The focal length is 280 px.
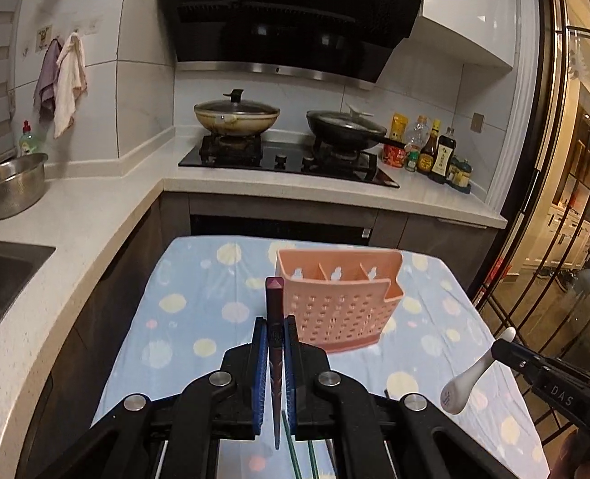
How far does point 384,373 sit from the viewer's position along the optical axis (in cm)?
37.1

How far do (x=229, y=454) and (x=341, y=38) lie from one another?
127.3cm

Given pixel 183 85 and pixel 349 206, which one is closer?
pixel 349 206

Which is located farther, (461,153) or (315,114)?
(461,153)

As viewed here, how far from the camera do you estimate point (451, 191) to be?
1.091 meters

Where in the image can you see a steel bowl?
(11, 189)

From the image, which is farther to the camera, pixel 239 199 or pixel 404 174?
pixel 404 174

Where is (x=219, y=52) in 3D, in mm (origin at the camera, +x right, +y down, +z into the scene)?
(-299, -788, 949)

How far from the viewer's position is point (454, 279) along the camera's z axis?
0.620 metres

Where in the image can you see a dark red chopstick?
(274, 302)

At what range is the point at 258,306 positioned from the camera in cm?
45.0

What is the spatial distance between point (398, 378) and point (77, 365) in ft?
1.701

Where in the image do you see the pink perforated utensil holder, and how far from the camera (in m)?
[338, 307], 0.340 m

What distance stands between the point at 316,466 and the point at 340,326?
190 mm

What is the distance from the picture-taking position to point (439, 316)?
0.495 m

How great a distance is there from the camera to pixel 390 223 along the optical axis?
0.902 m

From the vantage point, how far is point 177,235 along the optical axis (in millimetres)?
840

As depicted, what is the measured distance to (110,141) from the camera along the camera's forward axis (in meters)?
0.644

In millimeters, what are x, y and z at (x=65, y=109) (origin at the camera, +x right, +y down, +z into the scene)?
(-619, -371, 508)

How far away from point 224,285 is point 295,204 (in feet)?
1.364
